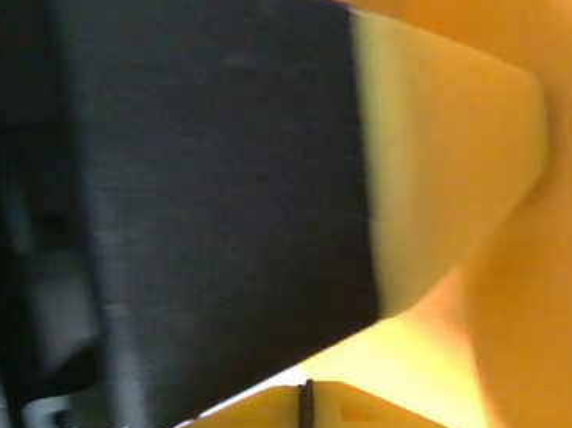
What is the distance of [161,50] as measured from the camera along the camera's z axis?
6.2cm

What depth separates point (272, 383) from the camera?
13.9 cm

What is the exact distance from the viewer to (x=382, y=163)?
2.72 inches

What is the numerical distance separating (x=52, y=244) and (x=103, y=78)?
0.072 ft

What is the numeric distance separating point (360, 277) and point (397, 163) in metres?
0.014

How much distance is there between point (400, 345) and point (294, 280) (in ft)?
0.188

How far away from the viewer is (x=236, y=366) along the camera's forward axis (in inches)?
2.77

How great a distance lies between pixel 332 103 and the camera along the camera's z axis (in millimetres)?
66

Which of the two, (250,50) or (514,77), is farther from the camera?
(514,77)

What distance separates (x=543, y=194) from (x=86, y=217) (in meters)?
0.069

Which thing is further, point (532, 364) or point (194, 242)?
point (532, 364)

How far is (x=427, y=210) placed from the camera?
0.074 metres

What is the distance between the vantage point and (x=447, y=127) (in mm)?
74

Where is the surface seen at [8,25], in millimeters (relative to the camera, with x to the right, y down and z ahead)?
(-30, -21, 67)

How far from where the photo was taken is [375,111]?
0.068 meters

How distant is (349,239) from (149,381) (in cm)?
2.7

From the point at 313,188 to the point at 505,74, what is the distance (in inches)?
1.40

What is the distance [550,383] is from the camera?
10.0 centimetres

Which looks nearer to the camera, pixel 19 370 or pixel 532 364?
pixel 19 370

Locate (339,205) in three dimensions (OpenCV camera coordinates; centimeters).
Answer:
(0.6, -0.1, 6.7)

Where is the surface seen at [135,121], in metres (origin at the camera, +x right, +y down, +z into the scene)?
(-0.015, -0.010, 0.063)
